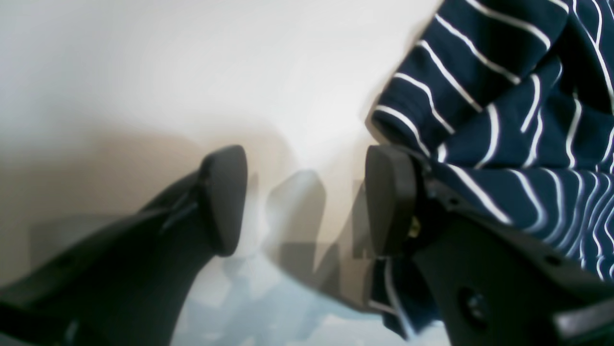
(1) please estimate depth for point (x=551, y=33)
1. 356 millimeters
2. 720 millimeters
3. 1456 millimeters
4. 176 millimeters
Solution: 4. 176 millimeters
(2) please estimate depth for point (x=335, y=152)
1. 166 millimeters
2. 89 millimeters
Solution: 1. 166 millimeters
(3) please estimate depth for point (x=231, y=155)
1. 31 millimeters
2. 56 millimeters
3. 179 millimeters
4. 100 millimeters
Solution: 4. 100 millimeters
(4) please estimate depth for point (x=571, y=165)
1. 184 millimeters
2. 117 millimeters
Solution: 1. 184 millimeters
(5) please estimate depth for point (x=399, y=304)
1. 90 millimeters
2. 160 millimeters
Solution: 2. 160 millimeters
(6) please estimate depth for point (x=38, y=223)
1. 65 millimeters
2. 132 millimeters
3. 266 millimeters
Solution: 2. 132 millimeters
(7) Please tell me the depth of point (x=298, y=176) as seen from the camera.
1. 624 millimeters
2. 82 millimeters
3. 161 millimeters
4. 317 millimeters
Solution: 3. 161 millimeters
